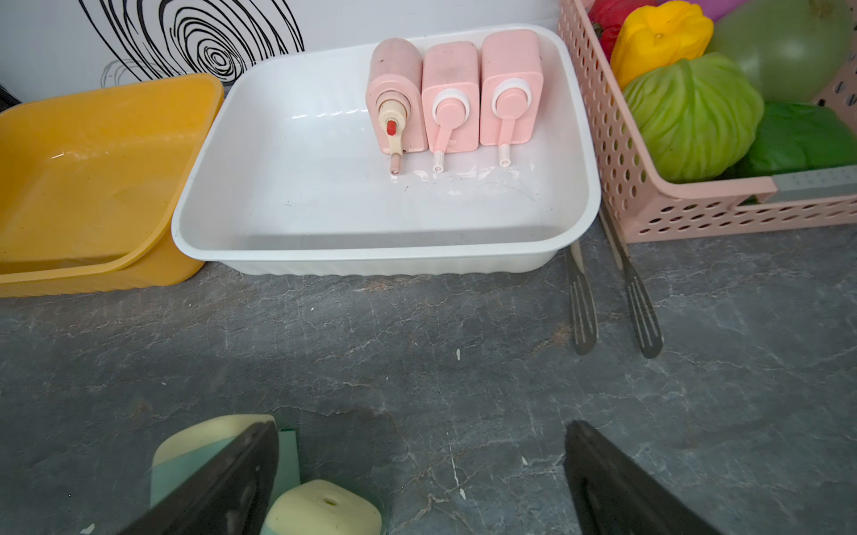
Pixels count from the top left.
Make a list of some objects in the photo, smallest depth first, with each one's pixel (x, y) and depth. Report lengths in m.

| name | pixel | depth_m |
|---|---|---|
| green and cream object | [182, 454] | 0.173 |
| pink plastic basket | [646, 207] | 0.212 |
| green round vegetable | [696, 118] | 0.213 |
| metal tongs | [649, 334] | 0.233 |
| yellow bell pepper | [650, 38] | 0.255 |
| pink bottle | [512, 75] | 0.261 |
| pink bottle | [450, 92] | 0.269 |
| pink bottle | [393, 101] | 0.278 |
| white plastic tray | [291, 175] | 0.359 |

